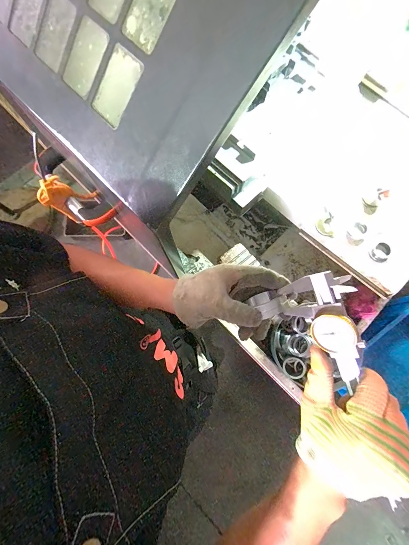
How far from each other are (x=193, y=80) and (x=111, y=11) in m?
0.137

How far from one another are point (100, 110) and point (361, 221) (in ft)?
2.023

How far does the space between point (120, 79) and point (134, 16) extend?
0.211 feet

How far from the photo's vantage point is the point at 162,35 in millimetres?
295

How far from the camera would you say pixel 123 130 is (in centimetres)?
34.6

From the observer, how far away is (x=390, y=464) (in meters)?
0.213

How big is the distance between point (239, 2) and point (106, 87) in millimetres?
183

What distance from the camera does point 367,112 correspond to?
72.6 centimetres

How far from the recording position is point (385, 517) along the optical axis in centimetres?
120.7

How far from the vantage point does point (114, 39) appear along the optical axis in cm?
32.1

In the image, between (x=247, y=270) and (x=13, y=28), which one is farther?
(x=13, y=28)

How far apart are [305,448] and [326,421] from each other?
40mm

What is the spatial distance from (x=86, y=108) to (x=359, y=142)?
2.141 ft

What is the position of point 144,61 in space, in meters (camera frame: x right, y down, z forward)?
(-0.071, -0.249, 0.312)

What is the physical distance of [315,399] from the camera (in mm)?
256

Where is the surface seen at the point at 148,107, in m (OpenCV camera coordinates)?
(-0.068, -0.203, 0.325)

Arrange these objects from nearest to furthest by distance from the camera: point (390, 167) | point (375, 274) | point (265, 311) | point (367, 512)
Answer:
1. point (265, 311)
2. point (375, 274)
3. point (390, 167)
4. point (367, 512)

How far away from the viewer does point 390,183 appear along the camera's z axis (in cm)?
67.9

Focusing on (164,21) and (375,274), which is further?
(375,274)

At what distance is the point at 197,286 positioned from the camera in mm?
297

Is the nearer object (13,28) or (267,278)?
(267,278)

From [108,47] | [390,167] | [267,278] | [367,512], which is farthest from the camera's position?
[367,512]

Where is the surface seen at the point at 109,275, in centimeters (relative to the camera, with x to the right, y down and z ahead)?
(-12.8, 0.4, 36.0)
